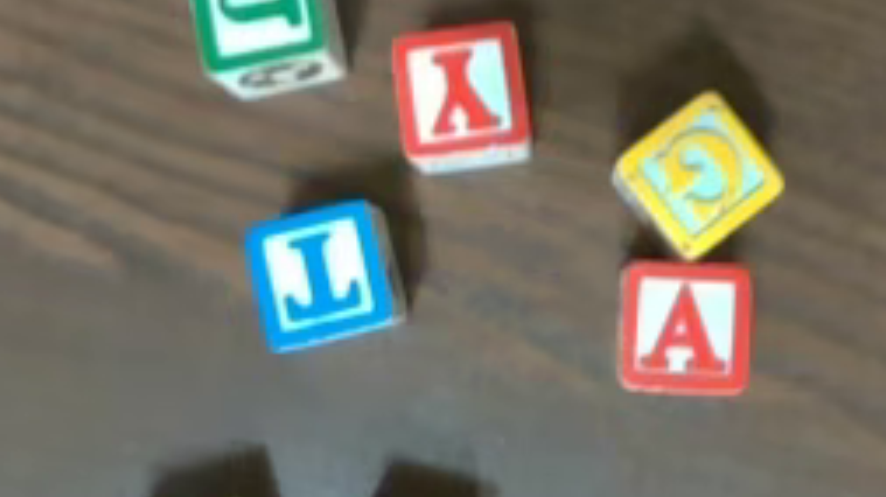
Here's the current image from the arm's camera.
> Going sideways from the right border of the picture to the red-lettered cube located at (x=464, y=89), would the path cross the yellow-topped cube located at (x=695, y=176)'s horizontal position?
Yes.
> Of two statements, 'the yellow-topped cube located at (x=695, y=176) is left of the centre' and 'the yellow-topped cube located at (x=695, y=176) is right of the centre', which is true, the second or the first?
The second.
